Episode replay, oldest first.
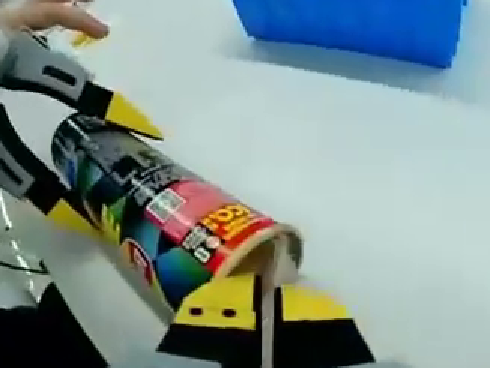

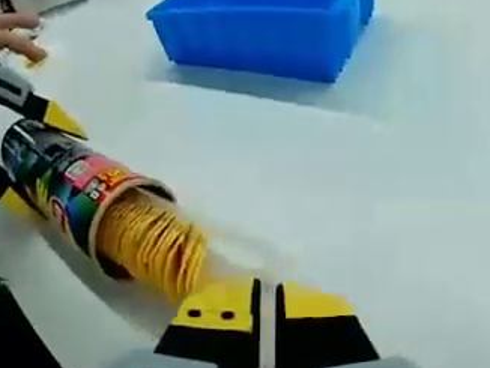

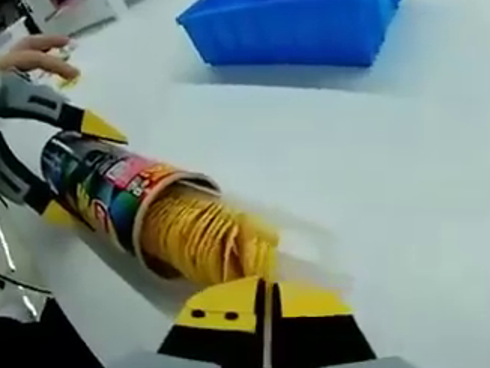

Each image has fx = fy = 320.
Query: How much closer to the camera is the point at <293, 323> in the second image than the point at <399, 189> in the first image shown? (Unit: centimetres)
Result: 9.1 cm
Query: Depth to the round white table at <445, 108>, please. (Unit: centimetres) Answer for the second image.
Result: 21.7 cm
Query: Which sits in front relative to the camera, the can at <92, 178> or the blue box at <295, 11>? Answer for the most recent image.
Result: The can
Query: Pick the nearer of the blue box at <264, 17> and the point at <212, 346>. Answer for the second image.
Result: The point at <212, 346>
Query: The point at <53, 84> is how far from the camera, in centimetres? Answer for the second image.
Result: 46.4 cm
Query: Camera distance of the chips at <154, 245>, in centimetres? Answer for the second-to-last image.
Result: 15.6 cm
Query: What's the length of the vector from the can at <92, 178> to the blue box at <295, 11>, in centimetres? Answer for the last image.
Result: 21.1 cm
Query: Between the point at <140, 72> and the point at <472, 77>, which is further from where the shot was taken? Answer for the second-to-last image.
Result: The point at <140, 72>
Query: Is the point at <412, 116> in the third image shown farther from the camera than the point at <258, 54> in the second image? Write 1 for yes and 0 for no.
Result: 0
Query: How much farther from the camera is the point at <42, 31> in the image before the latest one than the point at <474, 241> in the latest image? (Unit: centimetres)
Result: 70.7 cm
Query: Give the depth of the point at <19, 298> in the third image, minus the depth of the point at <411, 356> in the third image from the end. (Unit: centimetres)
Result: 124.7 cm
